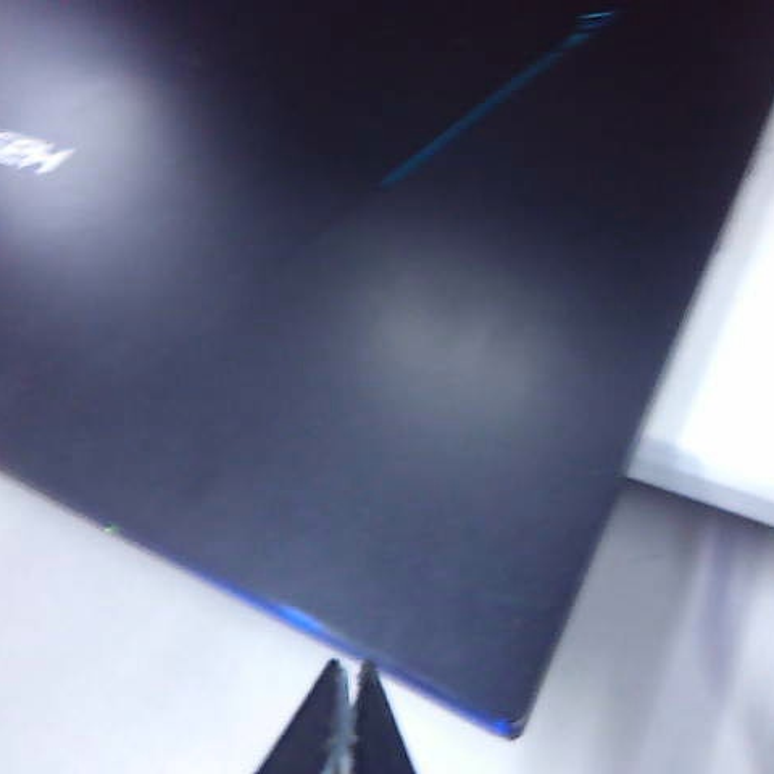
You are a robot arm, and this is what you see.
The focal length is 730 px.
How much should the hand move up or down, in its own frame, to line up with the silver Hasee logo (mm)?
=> up by 32
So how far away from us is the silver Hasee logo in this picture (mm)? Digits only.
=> 195
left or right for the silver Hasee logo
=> left
